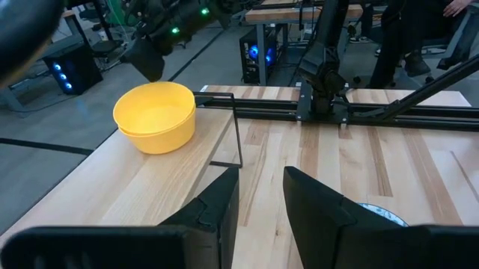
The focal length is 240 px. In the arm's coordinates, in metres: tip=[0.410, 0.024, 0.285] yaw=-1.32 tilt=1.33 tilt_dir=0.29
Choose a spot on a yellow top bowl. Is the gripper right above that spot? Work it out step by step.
Yellow top bowl: at (155, 107)
Spot straight below the gripper: below the image
Gap right in the image ≈ -0.164 m
Gap up in the image ≈ 0.269 m
Image right, in the arm's axes = (cos(yaw), sin(yaw)) = (cos(-1.32), sin(-1.32)) = (0.248, -0.969)
Image up, in the arm's axes = (-sin(yaw), cos(yaw)) = (0.969, 0.248)
Move = gap right × image right + gap up × image up = -0.164 × (0.248, -0.969) + 0.269 × (0.969, 0.248) = (0.220, 0.226) m
Goal = tip + move = (0.410, 0.024) + (0.220, 0.226) = (0.630, 0.250) m
Length of the move = √(0.220² + 0.226²) = 0.315 m
Lined up (within 0.02 m)? 0.315 ≥ 0.02, so no
